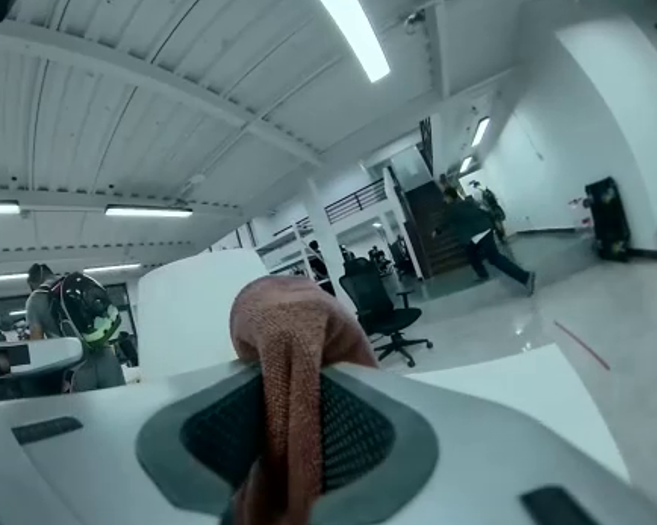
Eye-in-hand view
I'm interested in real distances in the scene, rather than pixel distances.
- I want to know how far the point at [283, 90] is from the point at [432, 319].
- around 125.6in
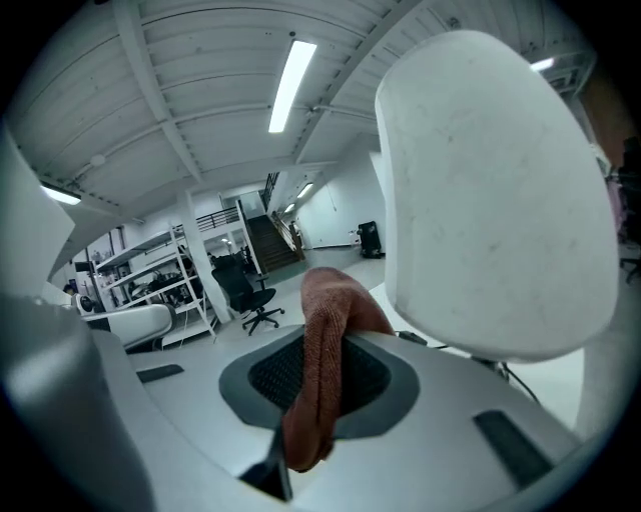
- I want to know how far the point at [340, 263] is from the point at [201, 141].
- around 138.2in
